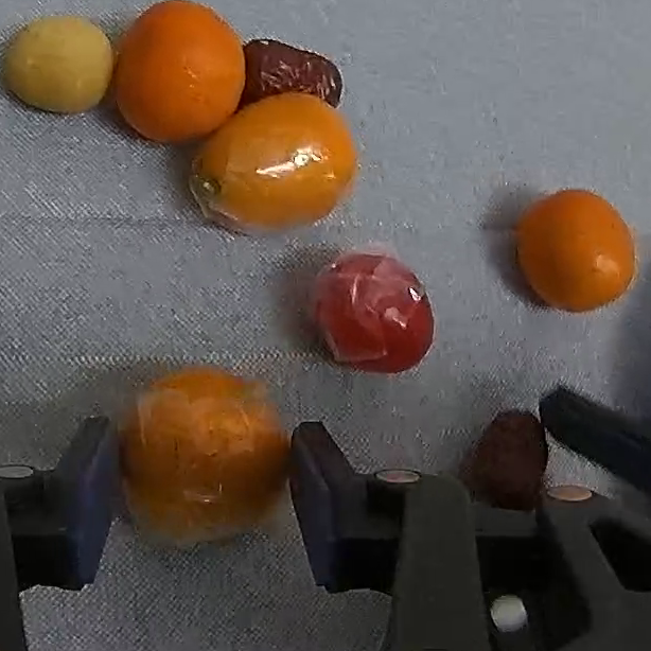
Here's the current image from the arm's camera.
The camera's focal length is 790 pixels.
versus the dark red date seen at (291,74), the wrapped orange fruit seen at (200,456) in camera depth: closer
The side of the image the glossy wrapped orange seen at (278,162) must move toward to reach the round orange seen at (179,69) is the left.
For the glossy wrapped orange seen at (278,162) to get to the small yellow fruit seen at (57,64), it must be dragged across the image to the left.
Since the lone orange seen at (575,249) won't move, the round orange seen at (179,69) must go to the right in the image to meet it.
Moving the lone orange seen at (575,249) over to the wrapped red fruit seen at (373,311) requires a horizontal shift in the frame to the left.
